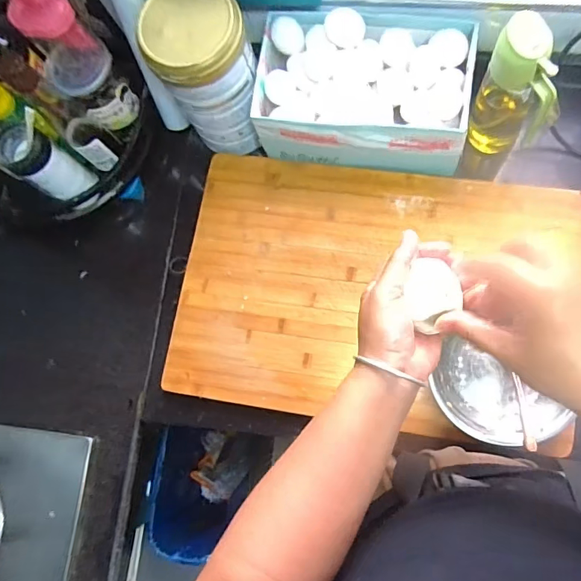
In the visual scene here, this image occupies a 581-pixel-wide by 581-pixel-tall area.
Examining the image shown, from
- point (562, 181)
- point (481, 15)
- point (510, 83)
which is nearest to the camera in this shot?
point (510, 83)

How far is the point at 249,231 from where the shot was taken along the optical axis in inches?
26.15

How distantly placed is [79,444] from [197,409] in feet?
0.595

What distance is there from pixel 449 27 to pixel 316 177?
0.249 meters

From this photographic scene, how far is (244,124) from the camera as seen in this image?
2.142 ft

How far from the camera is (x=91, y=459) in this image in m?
0.664

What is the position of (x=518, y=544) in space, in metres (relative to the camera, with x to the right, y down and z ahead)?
(0.161, 0.180, 0.274)

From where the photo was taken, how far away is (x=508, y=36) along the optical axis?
1.569ft

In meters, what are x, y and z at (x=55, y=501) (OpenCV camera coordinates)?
(-0.332, 0.306, 0.657)

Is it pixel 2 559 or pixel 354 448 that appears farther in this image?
pixel 2 559

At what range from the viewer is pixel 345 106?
627 mm

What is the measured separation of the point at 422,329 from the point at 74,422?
567mm

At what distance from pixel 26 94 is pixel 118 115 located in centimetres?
11.3

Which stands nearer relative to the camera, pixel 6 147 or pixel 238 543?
pixel 238 543

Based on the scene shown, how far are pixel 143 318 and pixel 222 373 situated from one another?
0.180 meters

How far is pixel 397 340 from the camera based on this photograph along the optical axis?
1.070 feet

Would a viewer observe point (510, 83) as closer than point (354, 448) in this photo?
No

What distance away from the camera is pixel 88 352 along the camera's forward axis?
28.27 inches

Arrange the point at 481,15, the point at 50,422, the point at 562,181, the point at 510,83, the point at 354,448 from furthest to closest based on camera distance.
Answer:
1. the point at 50,422
2. the point at 562,181
3. the point at 481,15
4. the point at 510,83
5. the point at 354,448

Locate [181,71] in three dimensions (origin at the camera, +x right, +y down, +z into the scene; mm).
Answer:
(-120, -248, 563)

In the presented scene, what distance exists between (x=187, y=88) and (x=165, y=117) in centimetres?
15.2

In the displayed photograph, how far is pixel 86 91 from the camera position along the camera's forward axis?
25.92 inches

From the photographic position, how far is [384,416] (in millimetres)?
323
